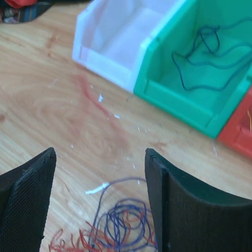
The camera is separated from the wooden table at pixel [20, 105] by 37.0 cm.
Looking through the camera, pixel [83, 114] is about 34.6 cm away.
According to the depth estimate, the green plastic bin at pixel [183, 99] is 28.1 cm from the camera.
